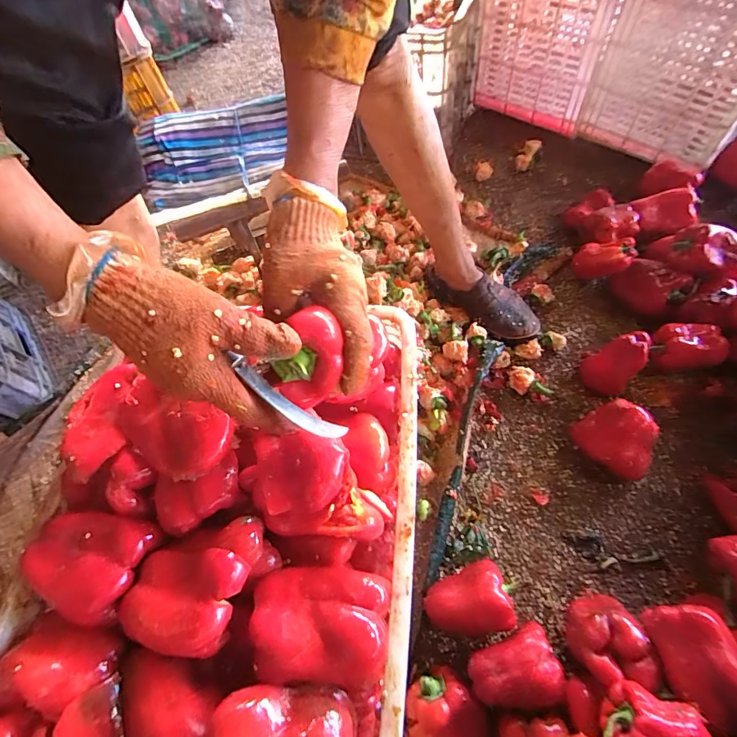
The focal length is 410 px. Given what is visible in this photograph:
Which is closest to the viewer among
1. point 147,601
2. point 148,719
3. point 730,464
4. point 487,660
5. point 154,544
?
point 148,719

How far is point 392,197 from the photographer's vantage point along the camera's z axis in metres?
0.905

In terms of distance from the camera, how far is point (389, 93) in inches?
19.71

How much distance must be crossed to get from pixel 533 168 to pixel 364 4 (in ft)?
2.815

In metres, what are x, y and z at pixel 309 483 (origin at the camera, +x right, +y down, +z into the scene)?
(-0.047, 0.092, 0.327)

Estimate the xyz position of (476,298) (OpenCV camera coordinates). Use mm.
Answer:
(191, -124, 722)

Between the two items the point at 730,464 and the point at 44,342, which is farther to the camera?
the point at 44,342

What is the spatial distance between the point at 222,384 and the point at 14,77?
36.8 cm

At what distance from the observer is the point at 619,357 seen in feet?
2.323

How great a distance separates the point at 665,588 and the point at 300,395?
0.620 meters

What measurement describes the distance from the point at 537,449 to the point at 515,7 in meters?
0.990

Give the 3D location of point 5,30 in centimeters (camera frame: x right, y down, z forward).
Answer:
(-30.9, -28.8, 34.7)

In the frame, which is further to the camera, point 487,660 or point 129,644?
point 487,660

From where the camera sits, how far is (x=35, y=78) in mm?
371

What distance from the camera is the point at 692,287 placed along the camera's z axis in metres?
0.760

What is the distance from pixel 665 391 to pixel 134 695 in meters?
0.834

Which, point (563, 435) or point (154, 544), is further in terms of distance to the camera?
point (563, 435)

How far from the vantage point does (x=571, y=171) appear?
3.238ft

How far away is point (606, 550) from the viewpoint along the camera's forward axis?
60.0 cm

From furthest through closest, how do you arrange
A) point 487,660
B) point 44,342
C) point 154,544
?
point 44,342
point 487,660
point 154,544

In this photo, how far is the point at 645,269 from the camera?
82.3 centimetres

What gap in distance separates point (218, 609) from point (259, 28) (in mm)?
1818

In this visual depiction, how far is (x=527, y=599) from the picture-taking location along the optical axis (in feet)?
1.881
